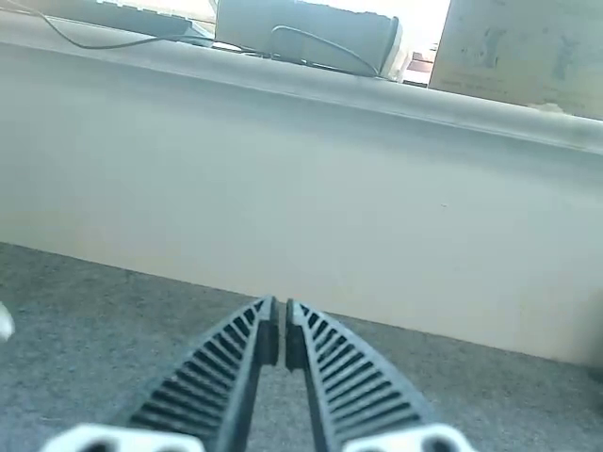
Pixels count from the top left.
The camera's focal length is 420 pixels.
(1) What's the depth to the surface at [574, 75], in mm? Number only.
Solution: 431
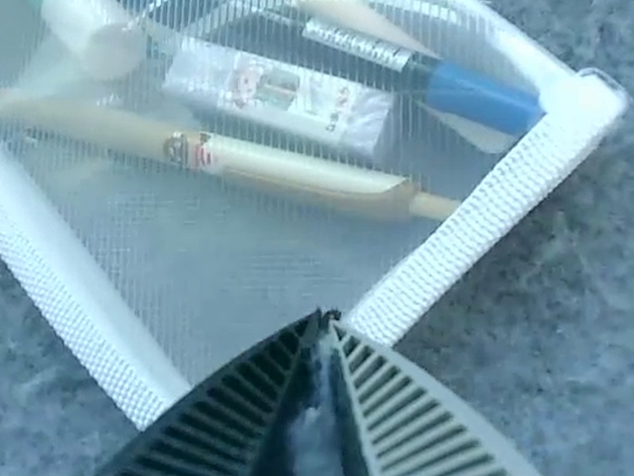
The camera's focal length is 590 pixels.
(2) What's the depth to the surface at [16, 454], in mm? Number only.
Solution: 163
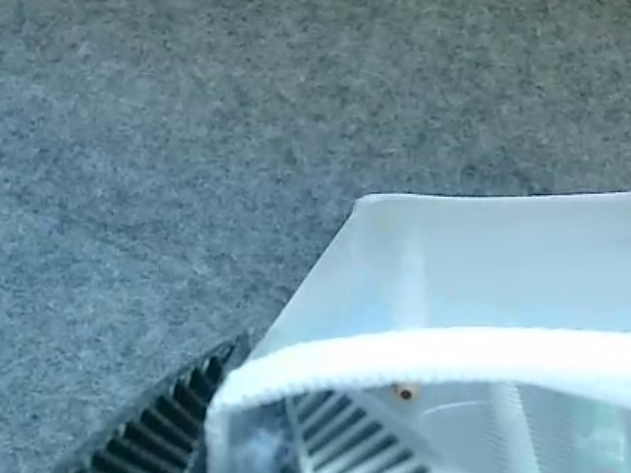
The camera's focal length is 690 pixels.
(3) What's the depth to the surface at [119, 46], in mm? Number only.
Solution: 328
